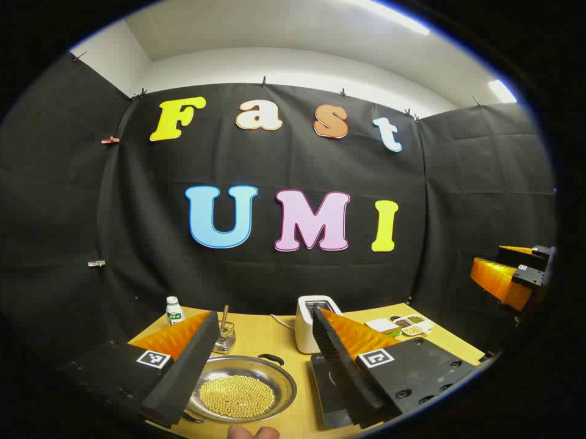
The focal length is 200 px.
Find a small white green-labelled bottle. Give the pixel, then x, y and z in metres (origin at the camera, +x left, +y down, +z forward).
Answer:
(174, 310), at (0.365, 0.327, 0.477)

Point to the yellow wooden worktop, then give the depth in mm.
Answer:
(266, 338), 593 mm

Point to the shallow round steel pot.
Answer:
[241,387]

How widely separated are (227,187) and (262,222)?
0.25 m

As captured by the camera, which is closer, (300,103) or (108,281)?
(108,281)

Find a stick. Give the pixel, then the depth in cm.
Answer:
(225, 314), 56.8 cm

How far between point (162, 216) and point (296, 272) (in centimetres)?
72.6

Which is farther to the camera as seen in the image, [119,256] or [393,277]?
[393,277]

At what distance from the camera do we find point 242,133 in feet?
2.86

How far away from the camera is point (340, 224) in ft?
3.13

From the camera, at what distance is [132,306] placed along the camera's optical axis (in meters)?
0.69

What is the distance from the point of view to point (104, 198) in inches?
27.27

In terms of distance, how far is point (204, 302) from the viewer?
84.4cm

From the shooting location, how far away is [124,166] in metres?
0.75

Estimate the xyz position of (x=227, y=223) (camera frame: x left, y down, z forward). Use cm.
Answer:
(29.9, 2.0, 87.1)

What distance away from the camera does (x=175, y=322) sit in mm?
467

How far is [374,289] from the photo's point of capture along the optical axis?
1.00 meters

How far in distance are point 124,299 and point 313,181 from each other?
121.5 cm

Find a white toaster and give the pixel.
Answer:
(309,323)

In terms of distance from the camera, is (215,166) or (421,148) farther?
(421,148)

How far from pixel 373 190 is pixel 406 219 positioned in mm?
297

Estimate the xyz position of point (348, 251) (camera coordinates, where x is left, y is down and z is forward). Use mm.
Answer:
(-282, 181, 964)
